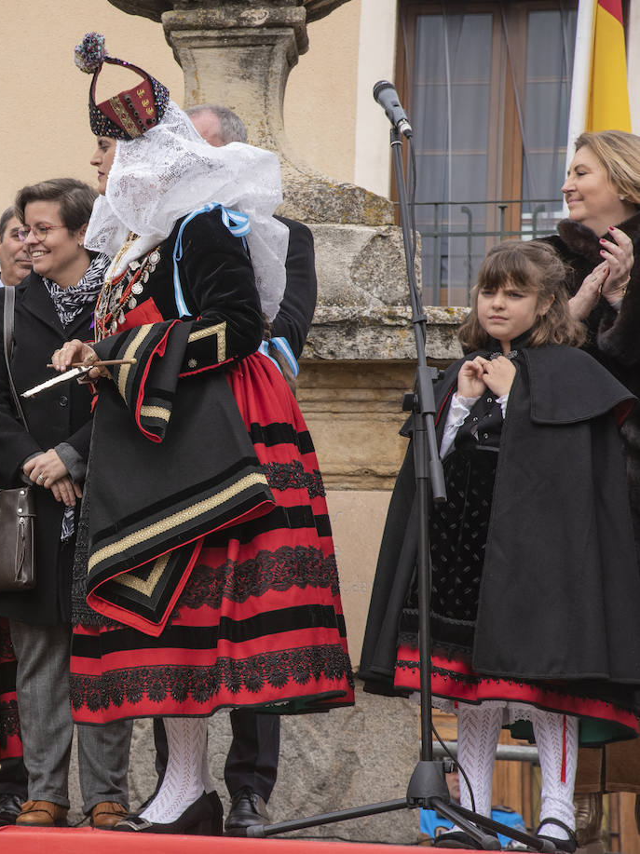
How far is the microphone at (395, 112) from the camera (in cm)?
815.7
